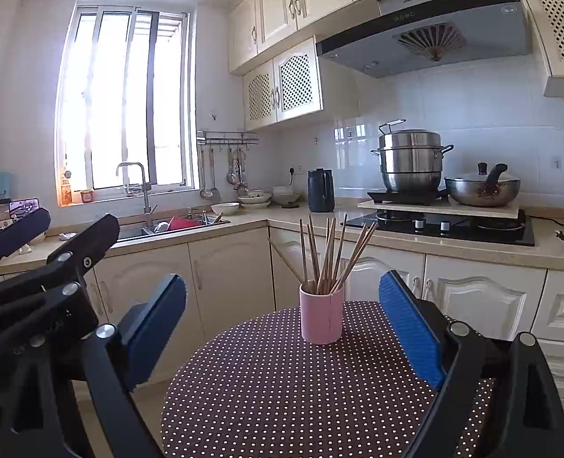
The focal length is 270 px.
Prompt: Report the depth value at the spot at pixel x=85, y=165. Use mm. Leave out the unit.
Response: 1250

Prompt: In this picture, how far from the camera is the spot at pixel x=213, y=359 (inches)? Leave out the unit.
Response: 17.2

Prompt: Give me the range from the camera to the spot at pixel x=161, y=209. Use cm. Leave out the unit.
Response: 150.0

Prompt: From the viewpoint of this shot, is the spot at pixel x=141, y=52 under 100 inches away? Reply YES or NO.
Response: YES

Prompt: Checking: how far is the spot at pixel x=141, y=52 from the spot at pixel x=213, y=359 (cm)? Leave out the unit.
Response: 184.9

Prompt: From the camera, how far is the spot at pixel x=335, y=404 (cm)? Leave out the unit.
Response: 32.0

